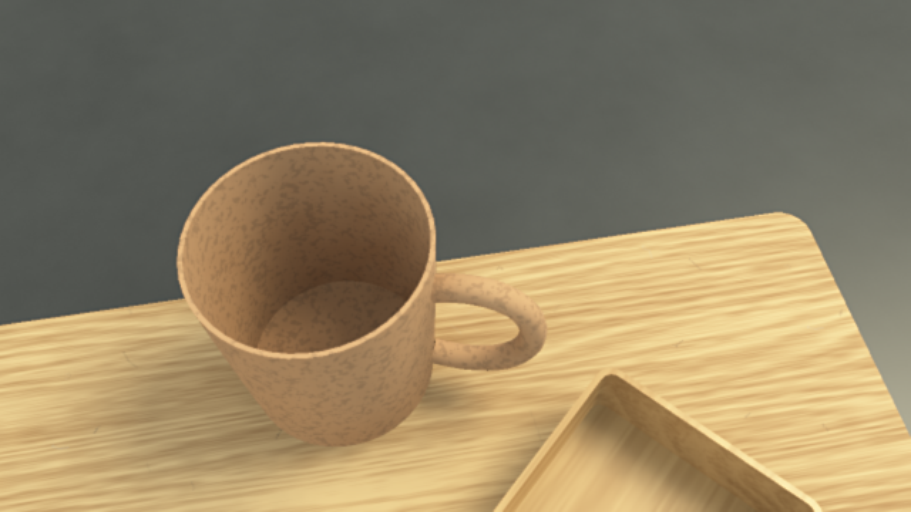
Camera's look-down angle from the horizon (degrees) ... 58 degrees
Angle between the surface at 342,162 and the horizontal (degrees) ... 89 degrees
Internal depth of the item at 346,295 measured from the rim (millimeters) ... 88 millimetres
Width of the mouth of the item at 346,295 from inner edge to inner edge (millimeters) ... 80 millimetres
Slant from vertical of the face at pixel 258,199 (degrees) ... 2 degrees
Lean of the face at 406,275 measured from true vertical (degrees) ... 3 degrees
